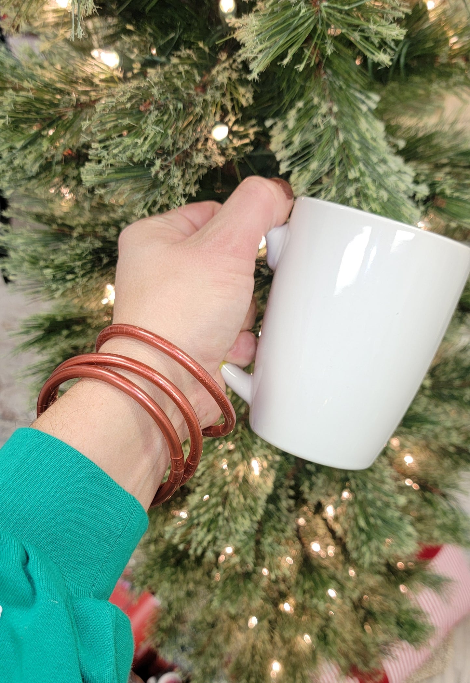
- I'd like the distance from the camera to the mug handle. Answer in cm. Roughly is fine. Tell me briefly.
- Its depth is about 25 centimeters.
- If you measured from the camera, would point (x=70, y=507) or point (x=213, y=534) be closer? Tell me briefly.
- That's point (x=70, y=507).
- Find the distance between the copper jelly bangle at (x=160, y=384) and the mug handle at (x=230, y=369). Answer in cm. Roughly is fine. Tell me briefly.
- Around 6 centimeters, point to point.
